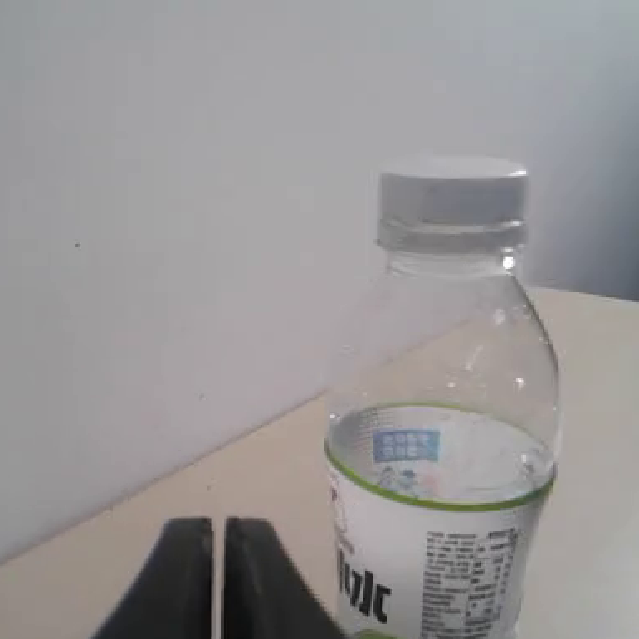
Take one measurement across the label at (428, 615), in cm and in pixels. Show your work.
Actual size ≈ 5.5 cm
Edge pixels: (338, 605), (515, 626)
Size in pixels = sqrt((515 - 338)^2 + (626 - 605)^2) = 178 px
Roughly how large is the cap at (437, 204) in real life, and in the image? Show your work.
Actual size ≈ 3.8 cm
Edge pixels: (380, 204), (523, 204)
Size in pixels = 523 - 380 = 143 px
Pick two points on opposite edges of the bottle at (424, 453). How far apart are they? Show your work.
Actual size ≈ 6.6 cm
Edge pixels: (326, 441), (555, 470)
Size in pixels = sqrt((555 - 326)^2 + (470 - 441)^2) = 231 px
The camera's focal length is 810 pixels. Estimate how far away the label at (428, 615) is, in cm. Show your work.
Depth = focal length * actual size / size in pixels = 810 * 5.5 / 178 = 25.0 cm
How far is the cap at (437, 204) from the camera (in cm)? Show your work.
Depth = focal length * actual size / size in pixels = 810 * 3.8 / 143 = 21.5 cm
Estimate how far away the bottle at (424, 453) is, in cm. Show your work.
Depth = focal length * actual size / size in pixels = 810 * 6.6 / 231 = 23.1 cm
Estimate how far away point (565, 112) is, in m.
0.903
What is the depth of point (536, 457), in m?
0.234
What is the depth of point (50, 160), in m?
0.416
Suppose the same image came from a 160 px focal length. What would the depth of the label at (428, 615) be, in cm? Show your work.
Depth = focal length * actual size / size in pixels = 160 * 5.5 / 178 = 4.9 cm
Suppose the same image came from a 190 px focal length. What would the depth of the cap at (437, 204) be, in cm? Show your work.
Depth = focal length * actual size / size in pixels = 190 * 3.8 / 143 = 5.0 cm
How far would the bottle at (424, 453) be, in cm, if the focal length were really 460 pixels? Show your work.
Depth = focal length * actual size / size in pixels = 460 * 6.6 / 231 = 13.1 cm
